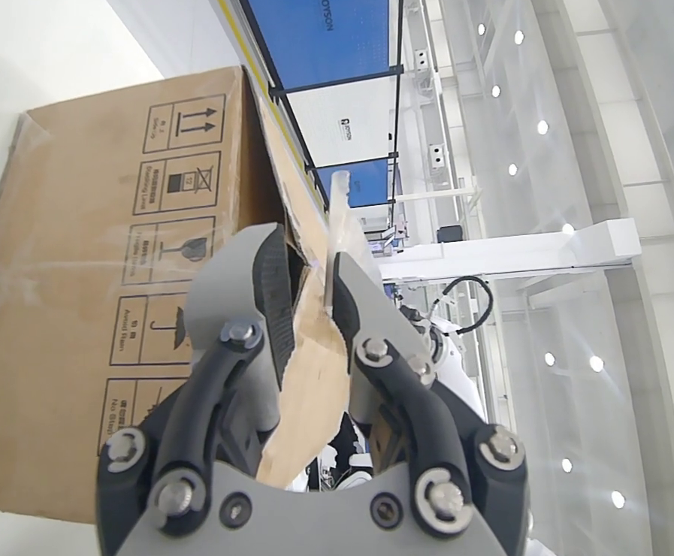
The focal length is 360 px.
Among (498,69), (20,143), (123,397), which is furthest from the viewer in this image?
(498,69)

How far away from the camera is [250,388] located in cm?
8.8

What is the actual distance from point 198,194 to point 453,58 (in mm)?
10947

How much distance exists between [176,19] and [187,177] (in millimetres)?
1870

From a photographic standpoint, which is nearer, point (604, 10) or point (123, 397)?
point (123, 397)

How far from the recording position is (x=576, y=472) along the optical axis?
845.5 cm

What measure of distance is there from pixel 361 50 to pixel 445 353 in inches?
109.35

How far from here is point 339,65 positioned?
2.75 metres

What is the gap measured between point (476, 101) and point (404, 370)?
10.67 meters

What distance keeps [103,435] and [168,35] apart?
1819 millimetres

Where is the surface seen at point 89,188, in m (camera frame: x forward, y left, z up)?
(0.188, 0.140, 0.050)

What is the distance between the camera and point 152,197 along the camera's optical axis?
18.1cm

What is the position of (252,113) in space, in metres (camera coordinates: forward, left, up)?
(0.208, 0.050, 0.099)

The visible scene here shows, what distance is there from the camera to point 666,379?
6427mm

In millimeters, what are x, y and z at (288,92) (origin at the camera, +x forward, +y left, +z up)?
(2980, 410, 1608)

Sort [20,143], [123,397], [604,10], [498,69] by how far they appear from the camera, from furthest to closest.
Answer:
1. [498,69]
2. [604,10]
3. [20,143]
4. [123,397]

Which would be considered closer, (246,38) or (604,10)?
(246,38)

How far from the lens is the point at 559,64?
7.89 meters

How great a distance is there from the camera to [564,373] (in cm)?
881.5

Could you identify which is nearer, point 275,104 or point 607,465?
point 275,104

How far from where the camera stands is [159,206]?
0.586 feet

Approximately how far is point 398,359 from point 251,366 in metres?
0.04

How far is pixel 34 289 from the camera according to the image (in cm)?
17.6
